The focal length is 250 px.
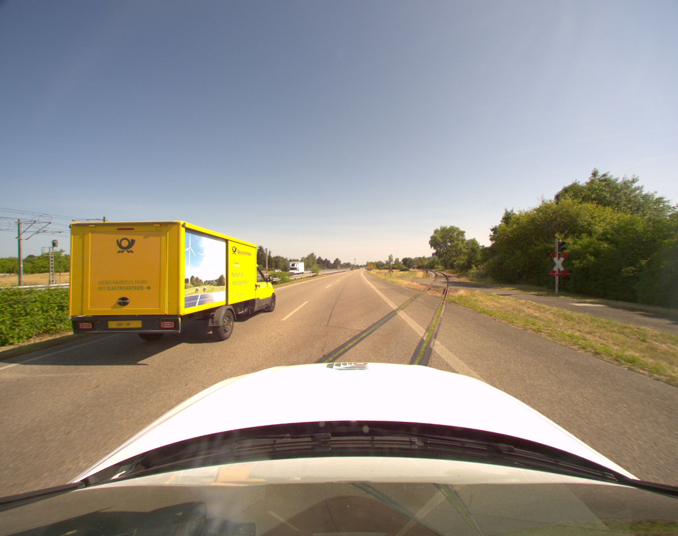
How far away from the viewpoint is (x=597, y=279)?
13054 mm

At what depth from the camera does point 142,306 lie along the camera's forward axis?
3.27m

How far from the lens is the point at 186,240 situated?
421cm

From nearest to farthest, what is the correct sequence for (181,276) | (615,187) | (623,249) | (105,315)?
1. (105,315)
2. (181,276)
3. (623,249)
4. (615,187)

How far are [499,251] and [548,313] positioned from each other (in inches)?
652

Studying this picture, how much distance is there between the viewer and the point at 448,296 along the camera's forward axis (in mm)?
11894

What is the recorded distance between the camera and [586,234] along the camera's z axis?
1590 cm

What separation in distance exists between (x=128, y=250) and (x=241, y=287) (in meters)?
3.21

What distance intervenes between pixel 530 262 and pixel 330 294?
15.2m

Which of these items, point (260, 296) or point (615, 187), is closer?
point (260, 296)

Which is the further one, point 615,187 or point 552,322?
point 615,187

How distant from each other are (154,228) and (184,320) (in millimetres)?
1577

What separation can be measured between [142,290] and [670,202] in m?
40.8

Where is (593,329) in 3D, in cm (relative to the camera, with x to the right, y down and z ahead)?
(577, 144, 586)

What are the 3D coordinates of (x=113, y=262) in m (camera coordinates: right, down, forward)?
(-2.76, -0.04, 3.03)

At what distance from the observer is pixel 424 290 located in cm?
1522

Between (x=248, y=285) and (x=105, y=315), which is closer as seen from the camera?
(x=105, y=315)

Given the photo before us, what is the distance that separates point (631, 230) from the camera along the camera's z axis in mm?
11980

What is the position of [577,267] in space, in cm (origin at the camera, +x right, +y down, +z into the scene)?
(1256, 3, 1359)

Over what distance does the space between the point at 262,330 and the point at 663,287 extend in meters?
13.8

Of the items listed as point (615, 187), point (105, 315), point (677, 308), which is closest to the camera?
point (105, 315)

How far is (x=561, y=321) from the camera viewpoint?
6.85 meters

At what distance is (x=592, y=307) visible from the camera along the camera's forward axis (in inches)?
350
